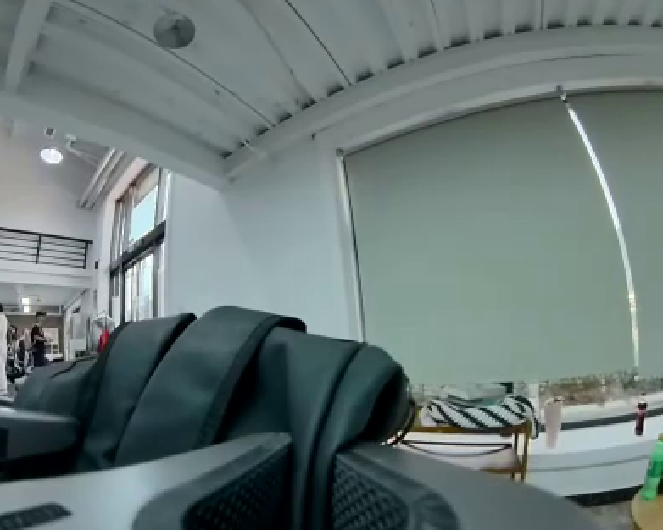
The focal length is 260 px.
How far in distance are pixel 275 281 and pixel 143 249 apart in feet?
11.856

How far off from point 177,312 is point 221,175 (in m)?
1.640

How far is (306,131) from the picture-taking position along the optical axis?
1.990 metres

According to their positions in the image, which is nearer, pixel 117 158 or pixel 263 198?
pixel 263 198

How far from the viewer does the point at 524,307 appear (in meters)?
1.332

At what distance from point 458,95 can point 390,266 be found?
1298 mm

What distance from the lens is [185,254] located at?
271.1cm

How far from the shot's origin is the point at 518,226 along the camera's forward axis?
4.693ft

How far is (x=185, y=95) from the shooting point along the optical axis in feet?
5.357

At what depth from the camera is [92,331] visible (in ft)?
12.266

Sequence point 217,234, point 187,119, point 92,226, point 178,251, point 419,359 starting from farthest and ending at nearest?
point 92,226 > point 178,251 > point 217,234 > point 187,119 > point 419,359

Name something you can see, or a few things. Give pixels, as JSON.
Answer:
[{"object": "black padded fabric backpack", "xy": [199, 368]}]

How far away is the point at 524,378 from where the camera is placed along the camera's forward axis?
1.242 meters

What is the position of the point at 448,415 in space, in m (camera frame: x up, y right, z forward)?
(-0.659, 0.551, 0.994)

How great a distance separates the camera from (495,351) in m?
1.357

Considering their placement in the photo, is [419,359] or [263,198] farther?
[263,198]

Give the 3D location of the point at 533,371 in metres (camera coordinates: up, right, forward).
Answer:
(-0.567, 1.200, 1.228)

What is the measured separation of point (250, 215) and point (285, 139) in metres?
0.727
